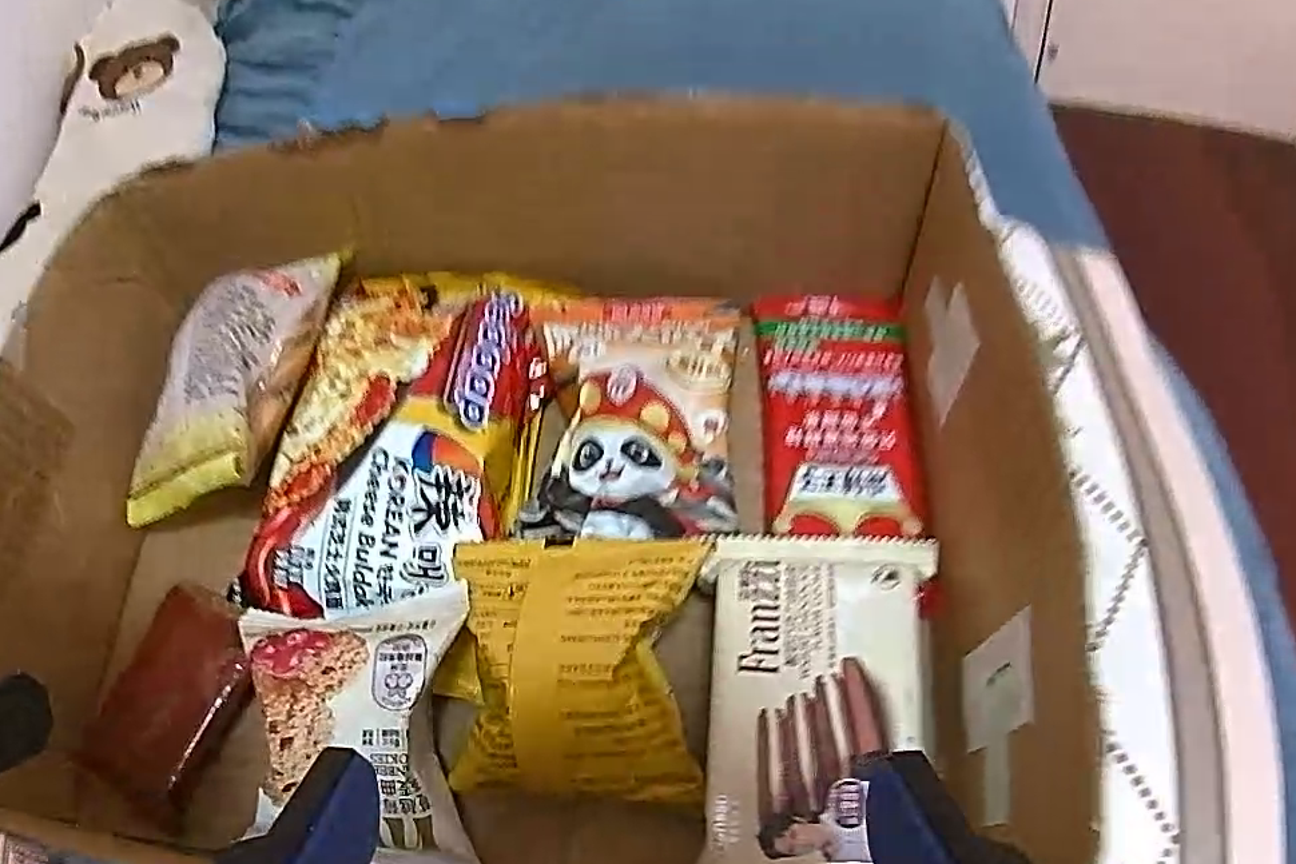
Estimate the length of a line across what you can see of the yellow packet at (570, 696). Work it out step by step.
Physical size ~ 7.9 cm
Edge pixels: (565, 796), (579, 540)
Apparent size = sqrt((579 - 565)**2 + (796 - 540)**2) = 256 px
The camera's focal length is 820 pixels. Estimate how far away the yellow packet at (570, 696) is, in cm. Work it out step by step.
Depth = focal length * physical size / apparent size = 820 * 7.9 / 256 = 25.3 cm
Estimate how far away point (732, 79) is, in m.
0.938
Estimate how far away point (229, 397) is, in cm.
27.7
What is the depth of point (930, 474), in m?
0.281
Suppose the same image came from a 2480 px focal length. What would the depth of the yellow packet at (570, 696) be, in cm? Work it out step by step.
Depth = focal length * physical size / apparent size = 2480 * 7.9 / 256 = 76.5 cm
